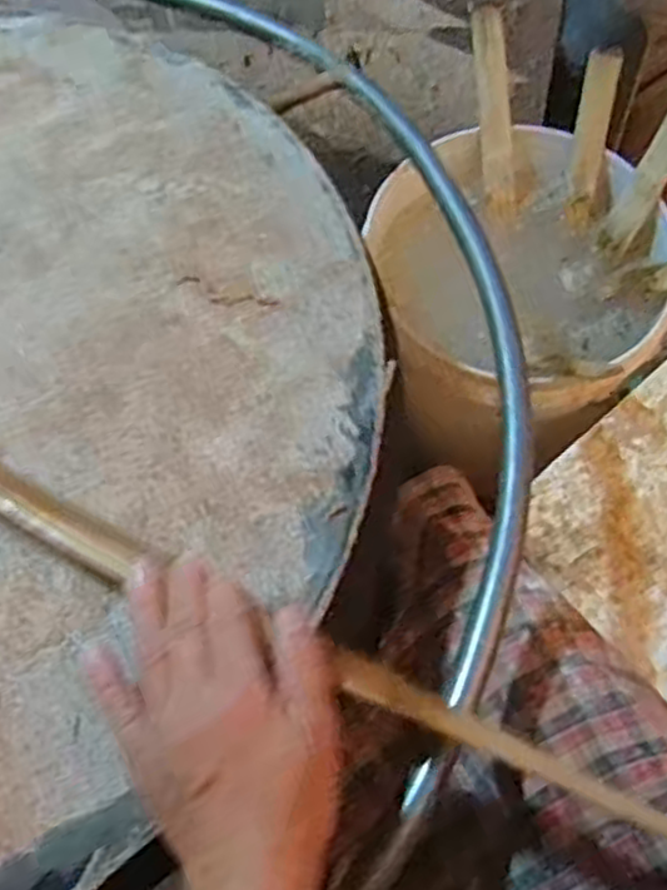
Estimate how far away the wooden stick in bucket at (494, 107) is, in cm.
81.3
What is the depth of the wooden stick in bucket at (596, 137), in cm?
81.5
